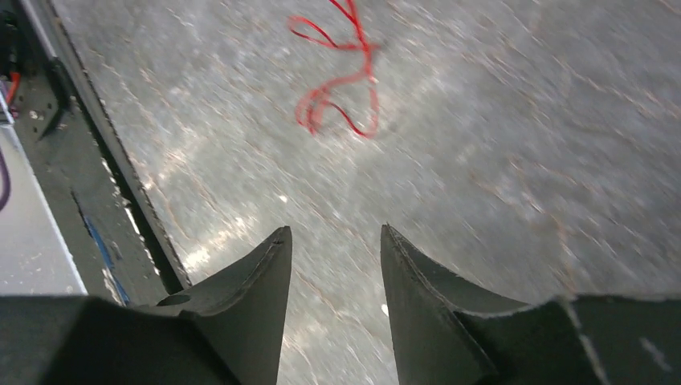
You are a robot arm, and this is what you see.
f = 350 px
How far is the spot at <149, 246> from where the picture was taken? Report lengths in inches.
12.2 in
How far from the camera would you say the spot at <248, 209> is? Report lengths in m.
0.251 m
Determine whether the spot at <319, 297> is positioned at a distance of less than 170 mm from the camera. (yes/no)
No
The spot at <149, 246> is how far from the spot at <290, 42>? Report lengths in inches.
8.7 in
